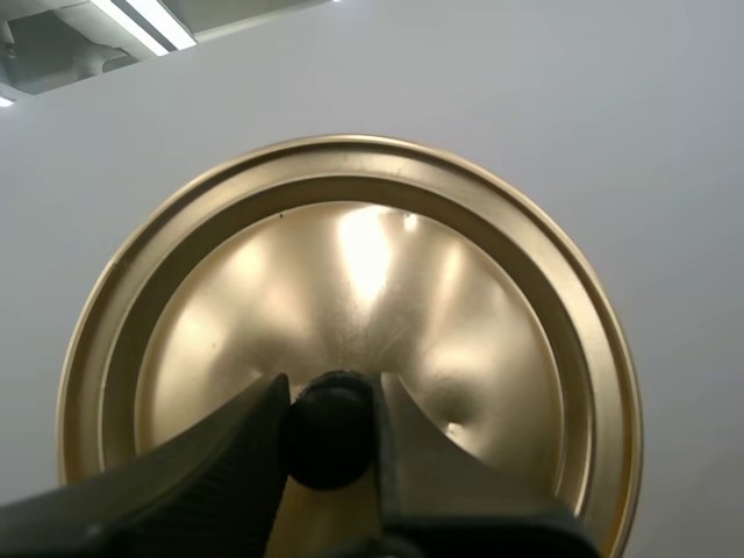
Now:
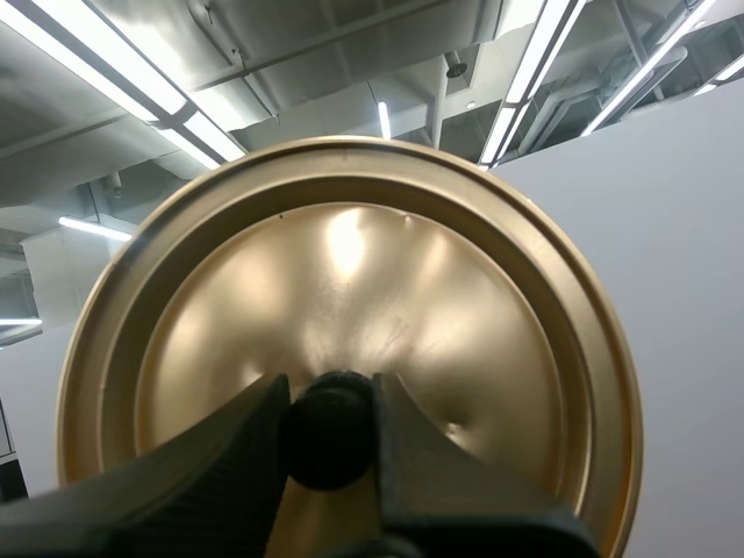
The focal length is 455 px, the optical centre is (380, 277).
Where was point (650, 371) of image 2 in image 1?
[622, 233]
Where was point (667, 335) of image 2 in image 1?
[648, 192]
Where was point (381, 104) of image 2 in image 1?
out of view
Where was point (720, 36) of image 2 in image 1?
out of view
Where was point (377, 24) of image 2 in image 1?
out of view
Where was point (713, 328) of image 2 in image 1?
[699, 185]
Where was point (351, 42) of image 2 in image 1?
out of view
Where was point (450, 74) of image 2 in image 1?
out of view
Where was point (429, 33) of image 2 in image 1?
out of view
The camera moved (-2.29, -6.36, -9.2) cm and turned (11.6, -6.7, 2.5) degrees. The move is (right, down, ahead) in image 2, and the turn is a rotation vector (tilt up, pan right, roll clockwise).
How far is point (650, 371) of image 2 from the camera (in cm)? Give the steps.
In image 1: (622, 233)
Lens distortion: small
Corrected for the turn = (622, 233) rotated by (-11.6, 6.7, -2.5) degrees = (694, 313)
Disparity in y = 313 − 371 = -58 px
Pixels from centre = 313 − 277 = 36 px
Depth = (focal length × move down − pixels from centre × move ahead) ÷ disparity = (455 × (-6.36) − 36 × (-9.2)) ÷ (-58) = (-2893.8 − (-331.2)) ÷ (-58) = -2562.6 ÷ (-58) = 44.2 cm
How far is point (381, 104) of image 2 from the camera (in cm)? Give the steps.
In image 1: out of view, so can't triangulate
Depth by eye ≈ 353.5 cm
